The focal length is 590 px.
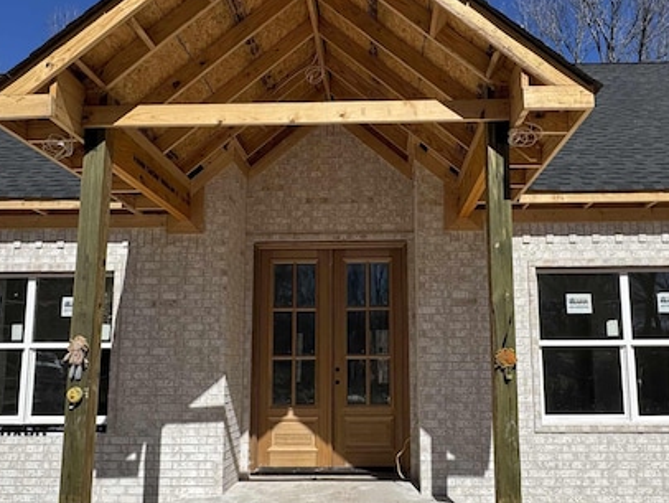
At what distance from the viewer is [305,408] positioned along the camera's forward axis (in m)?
6.80

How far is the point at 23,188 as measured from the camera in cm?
644

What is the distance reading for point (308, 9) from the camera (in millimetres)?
5081

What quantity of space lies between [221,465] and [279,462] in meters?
0.97

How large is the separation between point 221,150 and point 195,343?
203 cm

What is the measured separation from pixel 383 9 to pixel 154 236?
137 inches

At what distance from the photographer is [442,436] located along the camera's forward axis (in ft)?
19.2

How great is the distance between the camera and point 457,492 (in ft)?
18.8

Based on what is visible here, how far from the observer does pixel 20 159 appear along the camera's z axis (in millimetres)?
7212

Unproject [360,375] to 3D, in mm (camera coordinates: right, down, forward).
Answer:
(309, 1458, 6840)

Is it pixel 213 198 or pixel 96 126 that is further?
pixel 213 198

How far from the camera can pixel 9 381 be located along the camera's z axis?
6479 millimetres

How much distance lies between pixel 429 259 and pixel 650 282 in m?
2.37

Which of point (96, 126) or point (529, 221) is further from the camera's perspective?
point (529, 221)

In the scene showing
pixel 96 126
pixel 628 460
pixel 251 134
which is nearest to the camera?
pixel 96 126

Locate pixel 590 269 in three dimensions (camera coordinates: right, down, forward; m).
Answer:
(2.73, 0.19, 6.07)

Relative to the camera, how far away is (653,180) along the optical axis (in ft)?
19.4

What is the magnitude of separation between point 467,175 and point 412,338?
6.38ft

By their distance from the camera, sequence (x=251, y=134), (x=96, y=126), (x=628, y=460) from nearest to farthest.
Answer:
(x=96, y=126) < (x=628, y=460) < (x=251, y=134)

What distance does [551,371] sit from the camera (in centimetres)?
598

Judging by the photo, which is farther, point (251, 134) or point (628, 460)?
point (251, 134)

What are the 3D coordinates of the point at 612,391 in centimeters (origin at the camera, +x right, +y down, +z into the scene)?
(291, 147, 591)

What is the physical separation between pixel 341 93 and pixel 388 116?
2.86 meters
